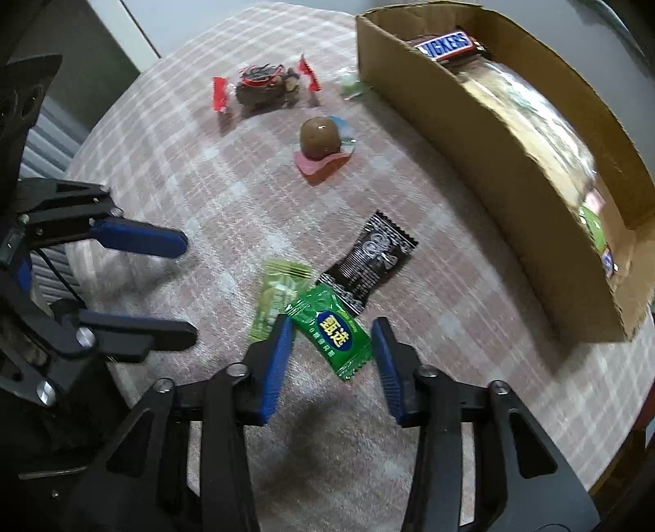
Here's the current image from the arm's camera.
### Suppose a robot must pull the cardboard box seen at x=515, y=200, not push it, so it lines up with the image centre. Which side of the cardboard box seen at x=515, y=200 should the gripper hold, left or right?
left

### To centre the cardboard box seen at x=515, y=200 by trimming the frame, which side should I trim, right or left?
left

